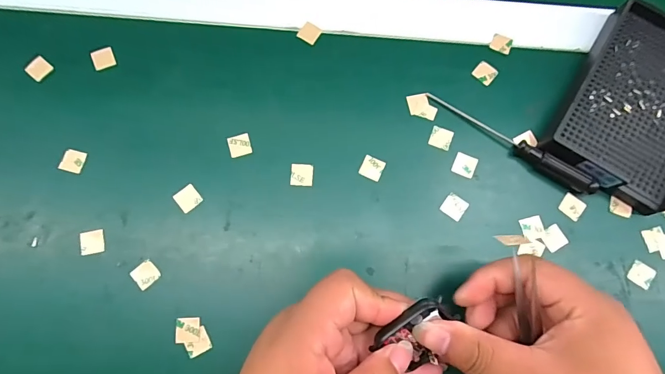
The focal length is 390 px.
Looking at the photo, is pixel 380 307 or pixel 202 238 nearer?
pixel 380 307

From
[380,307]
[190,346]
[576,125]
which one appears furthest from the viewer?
[576,125]

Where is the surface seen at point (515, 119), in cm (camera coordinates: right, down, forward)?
(13.7, -5.1, 28.9)

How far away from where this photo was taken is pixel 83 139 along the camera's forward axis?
0.919ft

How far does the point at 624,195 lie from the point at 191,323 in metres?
0.309

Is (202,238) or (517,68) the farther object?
(517,68)

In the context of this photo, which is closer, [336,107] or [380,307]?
[380,307]

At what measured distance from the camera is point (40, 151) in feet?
0.905

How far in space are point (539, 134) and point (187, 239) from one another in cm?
26.2

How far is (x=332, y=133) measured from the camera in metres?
0.284

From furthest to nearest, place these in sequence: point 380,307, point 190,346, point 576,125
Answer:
point 576,125 → point 190,346 → point 380,307

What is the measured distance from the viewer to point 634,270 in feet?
0.870

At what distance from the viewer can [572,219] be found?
0.272 m

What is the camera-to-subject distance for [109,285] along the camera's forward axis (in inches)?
10.05

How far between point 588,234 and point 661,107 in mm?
107

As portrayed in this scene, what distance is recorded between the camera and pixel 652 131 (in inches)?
10.76

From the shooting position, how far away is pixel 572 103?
277 millimetres

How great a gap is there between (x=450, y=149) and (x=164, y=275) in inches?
8.58

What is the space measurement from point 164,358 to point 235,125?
0.534ft

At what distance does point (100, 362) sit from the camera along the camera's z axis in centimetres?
24.3

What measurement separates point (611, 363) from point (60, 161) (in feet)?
1.153

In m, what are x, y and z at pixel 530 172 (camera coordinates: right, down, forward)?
(0.143, -0.011, 0.279)

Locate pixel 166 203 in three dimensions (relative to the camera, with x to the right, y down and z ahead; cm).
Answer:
(-11.5, 1.1, 26.8)
